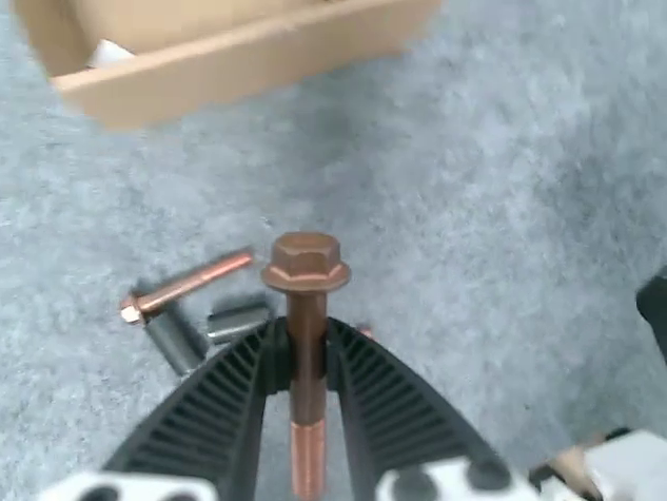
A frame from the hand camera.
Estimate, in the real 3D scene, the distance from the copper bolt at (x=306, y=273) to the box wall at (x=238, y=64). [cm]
Best guess: 16.6cm.
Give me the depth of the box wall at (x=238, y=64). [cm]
23.5cm.
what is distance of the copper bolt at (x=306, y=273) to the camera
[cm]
10.7cm or so.
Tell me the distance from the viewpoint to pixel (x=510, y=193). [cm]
Around 29.5cm.
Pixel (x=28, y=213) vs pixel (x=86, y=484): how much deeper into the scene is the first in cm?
Close to 19.5cm.
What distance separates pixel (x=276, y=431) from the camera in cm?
Around 27.5cm.
